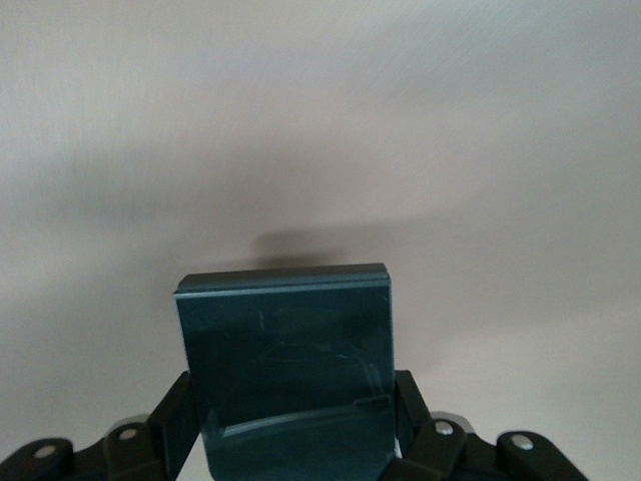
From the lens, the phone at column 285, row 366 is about 0.126 m away.
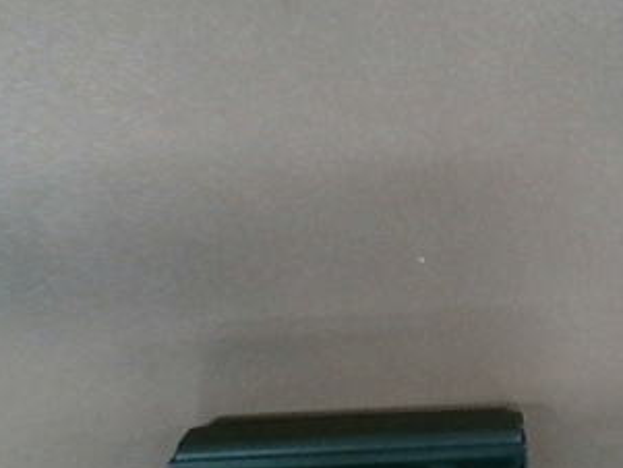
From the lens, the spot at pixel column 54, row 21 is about 0.166 m away.
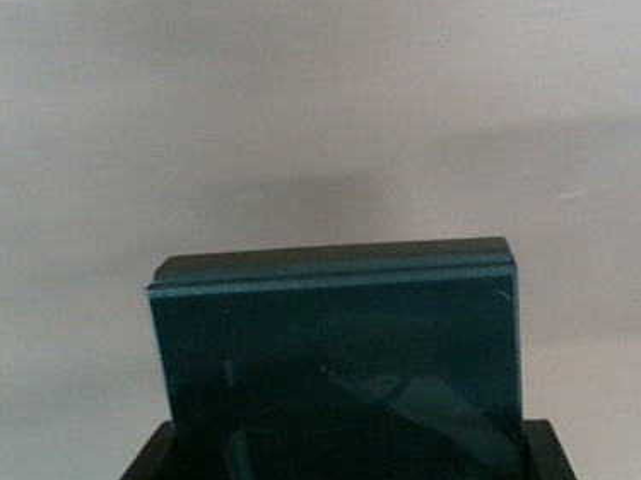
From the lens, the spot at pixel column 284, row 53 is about 0.207 m away.
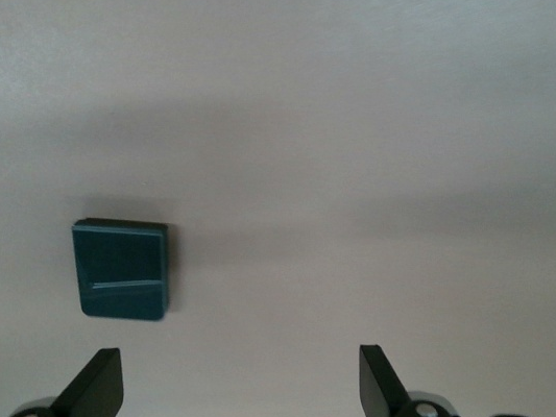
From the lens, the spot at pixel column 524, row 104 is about 0.285 m away.
